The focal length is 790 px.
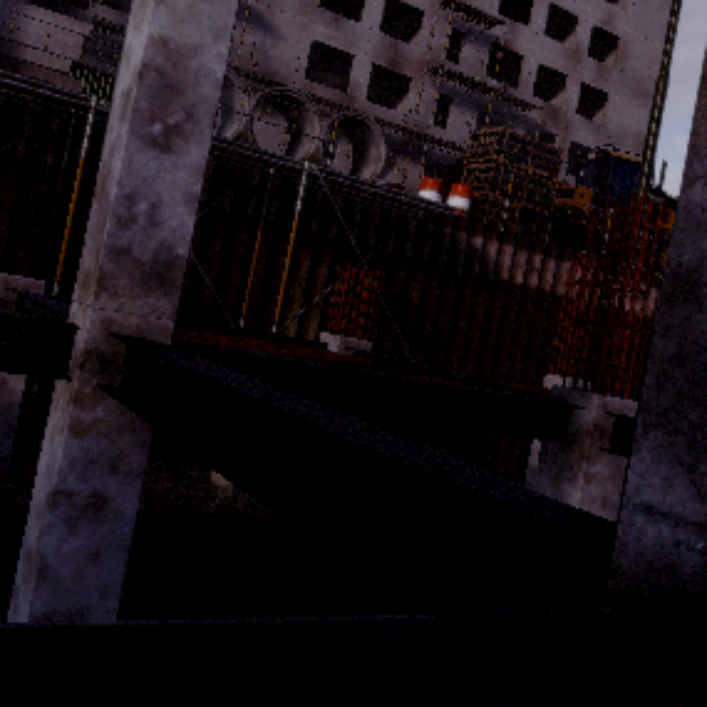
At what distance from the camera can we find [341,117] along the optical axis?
56.7ft

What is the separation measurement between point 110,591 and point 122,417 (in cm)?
123

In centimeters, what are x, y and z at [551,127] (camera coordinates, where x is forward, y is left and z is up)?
(5150, -1290, 1490)

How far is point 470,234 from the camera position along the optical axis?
750 inches

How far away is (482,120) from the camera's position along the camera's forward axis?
5324 centimetres

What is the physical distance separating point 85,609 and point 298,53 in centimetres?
4017

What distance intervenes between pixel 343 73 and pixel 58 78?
34.1 metres

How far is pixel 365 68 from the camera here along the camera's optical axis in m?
43.7

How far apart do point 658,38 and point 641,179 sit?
39323mm

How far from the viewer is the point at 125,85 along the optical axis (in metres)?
5.47

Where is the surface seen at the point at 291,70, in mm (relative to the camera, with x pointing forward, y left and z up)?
(41375, 3370, 15243)

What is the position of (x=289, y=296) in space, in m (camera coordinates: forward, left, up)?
(16.72, 1.39, 1.26)

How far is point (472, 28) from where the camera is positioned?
47152mm

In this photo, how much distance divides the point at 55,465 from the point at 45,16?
14.3 m

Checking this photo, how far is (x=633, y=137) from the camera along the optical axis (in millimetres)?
55558

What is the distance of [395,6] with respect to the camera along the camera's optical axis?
4638 cm

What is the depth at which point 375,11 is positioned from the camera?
43.5m
